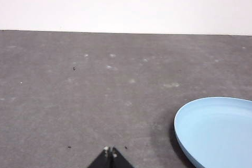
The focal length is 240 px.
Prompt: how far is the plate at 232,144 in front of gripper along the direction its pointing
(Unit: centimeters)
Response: 16.8 cm

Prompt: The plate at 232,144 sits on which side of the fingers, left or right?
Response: right

